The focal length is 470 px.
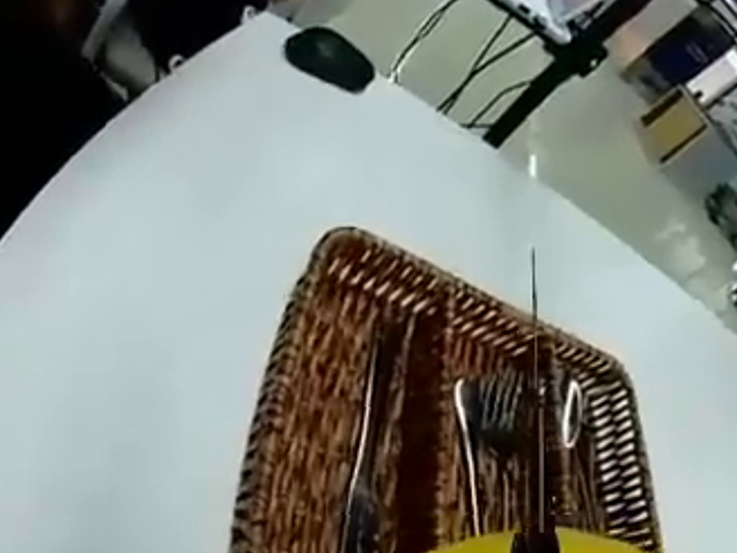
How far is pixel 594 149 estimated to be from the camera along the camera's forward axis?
10.641ft

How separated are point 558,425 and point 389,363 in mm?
114

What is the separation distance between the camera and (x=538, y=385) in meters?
0.30

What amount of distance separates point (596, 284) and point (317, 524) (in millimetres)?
408

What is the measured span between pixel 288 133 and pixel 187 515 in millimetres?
294

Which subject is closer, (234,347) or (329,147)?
(234,347)

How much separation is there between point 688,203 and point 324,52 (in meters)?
4.68

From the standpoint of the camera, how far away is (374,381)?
11.03 inches

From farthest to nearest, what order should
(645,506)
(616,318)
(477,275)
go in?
(616,318) > (477,275) > (645,506)

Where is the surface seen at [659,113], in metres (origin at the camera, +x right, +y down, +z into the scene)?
(2.902, -1.824, 4.089)

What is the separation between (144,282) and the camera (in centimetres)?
25.3

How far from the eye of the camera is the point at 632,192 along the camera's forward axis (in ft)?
10.26

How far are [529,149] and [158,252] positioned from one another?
267.0cm

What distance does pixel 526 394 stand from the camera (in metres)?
0.30

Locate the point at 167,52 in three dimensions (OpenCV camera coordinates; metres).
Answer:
(-0.372, -0.371, 0.695)

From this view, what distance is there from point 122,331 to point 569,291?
0.40 metres

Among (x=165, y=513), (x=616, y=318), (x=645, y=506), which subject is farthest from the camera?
(x=616, y=318)

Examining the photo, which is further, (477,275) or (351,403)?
(477,275)

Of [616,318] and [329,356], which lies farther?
[616,318]

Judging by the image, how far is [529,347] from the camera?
31.9 centimetres

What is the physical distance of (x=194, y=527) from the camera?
0.623 ft

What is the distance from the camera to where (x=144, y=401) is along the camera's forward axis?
216 millimetres

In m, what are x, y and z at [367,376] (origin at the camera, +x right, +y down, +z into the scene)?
(-0.002, 0.059, 0.280)
